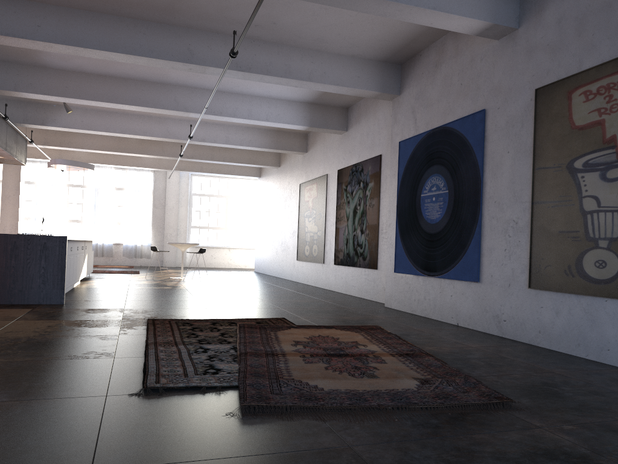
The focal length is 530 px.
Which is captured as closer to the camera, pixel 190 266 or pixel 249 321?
pixel 249 321

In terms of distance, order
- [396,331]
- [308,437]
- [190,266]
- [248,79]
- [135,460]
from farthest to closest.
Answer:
[190,266] > [248,79] > [396,331] > [308,437] > [135,460]

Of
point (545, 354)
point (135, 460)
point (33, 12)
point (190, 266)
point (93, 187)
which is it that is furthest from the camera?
point (190, 266)

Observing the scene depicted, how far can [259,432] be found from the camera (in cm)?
262

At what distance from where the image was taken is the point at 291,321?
6.70 meters

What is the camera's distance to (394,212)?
344 inches

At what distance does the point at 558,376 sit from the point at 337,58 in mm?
5980

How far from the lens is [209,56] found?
25.2 ft

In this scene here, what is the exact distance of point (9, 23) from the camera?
22.4 feet

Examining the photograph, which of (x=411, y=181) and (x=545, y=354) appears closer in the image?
(x=545, y=354)

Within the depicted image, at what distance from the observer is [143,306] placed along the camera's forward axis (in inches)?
300

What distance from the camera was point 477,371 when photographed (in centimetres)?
420

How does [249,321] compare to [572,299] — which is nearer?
[572,299]

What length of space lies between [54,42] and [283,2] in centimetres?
308

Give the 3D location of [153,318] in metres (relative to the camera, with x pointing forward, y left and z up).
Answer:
(6.44, 2.15, -0.90)

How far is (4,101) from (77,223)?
8967 millimetres

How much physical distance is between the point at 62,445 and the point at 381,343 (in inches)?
129

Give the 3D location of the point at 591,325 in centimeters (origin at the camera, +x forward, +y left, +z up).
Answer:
(488, -237, -74)

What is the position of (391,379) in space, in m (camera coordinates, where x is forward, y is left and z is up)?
(3.67, -0.41, -0.93)

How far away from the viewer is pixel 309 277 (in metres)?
13.6

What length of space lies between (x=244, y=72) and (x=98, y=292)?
466 centimetres

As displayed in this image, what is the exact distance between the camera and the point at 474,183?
667 centimetres

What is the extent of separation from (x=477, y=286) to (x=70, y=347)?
4.48 meters
